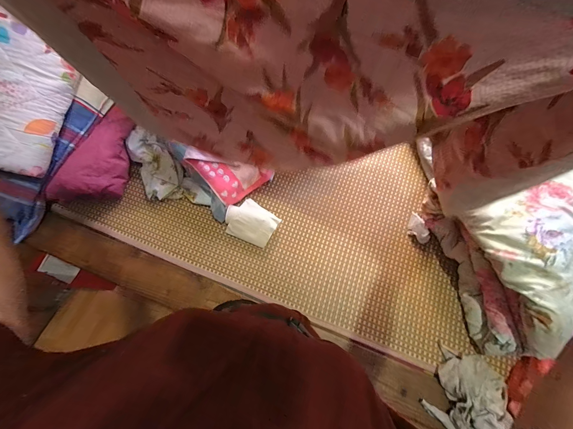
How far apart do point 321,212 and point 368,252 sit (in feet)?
0.586

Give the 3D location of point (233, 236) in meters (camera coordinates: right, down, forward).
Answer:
(-0.156, 0.065, 0.758)

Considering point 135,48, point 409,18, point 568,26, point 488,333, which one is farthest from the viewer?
point 488,333

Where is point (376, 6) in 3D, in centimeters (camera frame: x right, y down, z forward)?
(9.7, -22.6, 27.9)

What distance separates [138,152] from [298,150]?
1.875 feet

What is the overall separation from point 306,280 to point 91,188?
2.257 ft

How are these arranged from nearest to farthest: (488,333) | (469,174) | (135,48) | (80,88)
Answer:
(135,48) → (469,174) → (488,333) → (80,88)

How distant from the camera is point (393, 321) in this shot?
2.221ft

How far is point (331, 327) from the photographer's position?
0.676 metres

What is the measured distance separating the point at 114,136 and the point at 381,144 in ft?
2.663

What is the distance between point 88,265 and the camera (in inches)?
28.45

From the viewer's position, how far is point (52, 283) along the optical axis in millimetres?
1194

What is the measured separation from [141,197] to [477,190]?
2.925ft

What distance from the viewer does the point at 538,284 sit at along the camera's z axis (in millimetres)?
499

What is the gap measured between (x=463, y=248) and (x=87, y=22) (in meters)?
0.861

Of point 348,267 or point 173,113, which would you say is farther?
point 348,267

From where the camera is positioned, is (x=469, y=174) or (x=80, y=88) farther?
(x=80, y=88)

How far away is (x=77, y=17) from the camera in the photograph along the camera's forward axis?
319 millimetres

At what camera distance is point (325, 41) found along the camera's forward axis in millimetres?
330

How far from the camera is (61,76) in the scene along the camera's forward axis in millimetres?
717

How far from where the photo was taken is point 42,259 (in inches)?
43.62

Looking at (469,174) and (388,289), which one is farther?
(388,289)

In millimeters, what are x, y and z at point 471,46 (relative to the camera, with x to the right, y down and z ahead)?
(184, -167, 255)
